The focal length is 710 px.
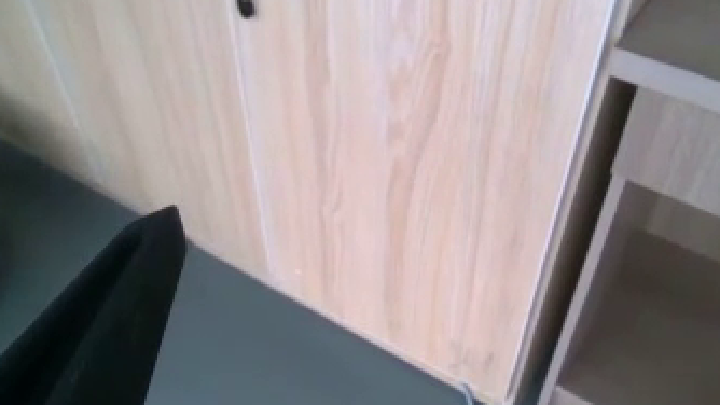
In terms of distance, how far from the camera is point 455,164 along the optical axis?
768 millimetres

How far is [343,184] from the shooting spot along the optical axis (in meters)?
0.882

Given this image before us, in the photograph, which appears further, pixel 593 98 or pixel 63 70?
pixel 63 70

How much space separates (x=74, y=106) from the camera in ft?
3.669

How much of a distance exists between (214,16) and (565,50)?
1.347 feet

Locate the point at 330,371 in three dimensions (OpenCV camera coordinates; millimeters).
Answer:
(-45, 268, 1091)

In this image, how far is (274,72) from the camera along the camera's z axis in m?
0.828

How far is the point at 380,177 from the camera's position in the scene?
2.759 feet

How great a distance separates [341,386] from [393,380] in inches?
3.21

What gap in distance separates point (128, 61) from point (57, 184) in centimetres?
43.7

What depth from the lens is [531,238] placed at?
0.771 m

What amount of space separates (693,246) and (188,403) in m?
0.832

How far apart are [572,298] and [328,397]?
400 mm

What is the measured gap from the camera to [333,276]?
1.020 meters

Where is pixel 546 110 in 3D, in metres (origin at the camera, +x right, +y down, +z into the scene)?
(0.177, -0.085, 0.668)

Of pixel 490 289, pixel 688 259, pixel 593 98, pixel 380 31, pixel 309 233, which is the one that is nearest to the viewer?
pixel 593 98

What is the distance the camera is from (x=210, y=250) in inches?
45.87

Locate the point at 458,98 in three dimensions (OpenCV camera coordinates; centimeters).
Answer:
(9.9, -10.3, 71.4)

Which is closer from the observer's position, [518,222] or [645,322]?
[518,222]

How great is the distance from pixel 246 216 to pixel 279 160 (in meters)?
0.153

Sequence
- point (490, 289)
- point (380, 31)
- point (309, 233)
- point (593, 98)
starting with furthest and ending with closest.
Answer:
point (309, 233)
point (490, 289)
point (380, 31)
point (593, 98)

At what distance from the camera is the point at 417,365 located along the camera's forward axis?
3.412ft
